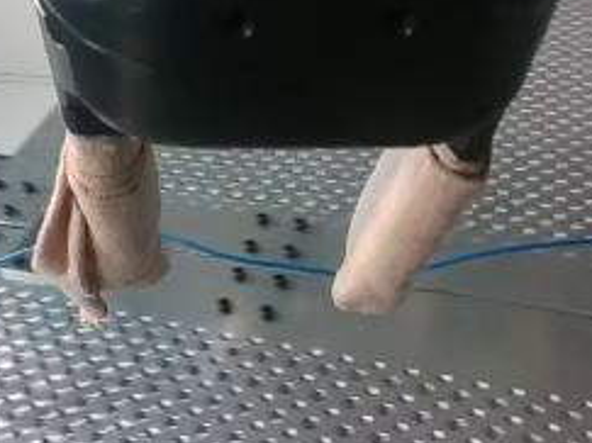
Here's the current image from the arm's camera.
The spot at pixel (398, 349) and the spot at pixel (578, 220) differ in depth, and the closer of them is the spot at pixel (398, 349).
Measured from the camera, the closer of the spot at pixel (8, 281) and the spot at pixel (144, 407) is the spot at pixel (144, 407).
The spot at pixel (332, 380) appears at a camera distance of 46 cm.
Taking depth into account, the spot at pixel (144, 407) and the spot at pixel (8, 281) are 17 cm apart.
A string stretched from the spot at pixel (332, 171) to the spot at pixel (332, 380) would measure 21 cm.
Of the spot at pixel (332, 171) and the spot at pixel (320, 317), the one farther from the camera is the spot at pixel (332, 171).
